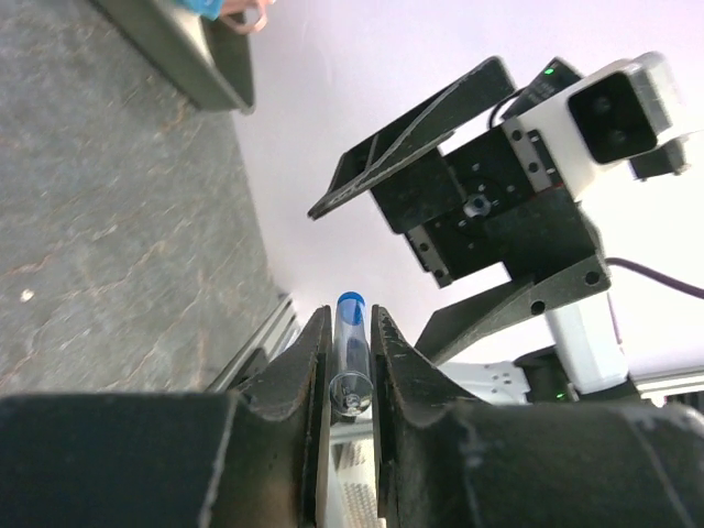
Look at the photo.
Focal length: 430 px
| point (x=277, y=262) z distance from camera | 30.8 inches. |
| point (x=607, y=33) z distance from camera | 25.5 inches. |
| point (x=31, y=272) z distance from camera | 10.4 inches. |
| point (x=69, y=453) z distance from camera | 1.3 inches. |
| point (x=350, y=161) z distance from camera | 9.9 inches. |
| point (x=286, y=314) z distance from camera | 29.9 inches. |
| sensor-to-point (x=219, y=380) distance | 18.8 inches. |
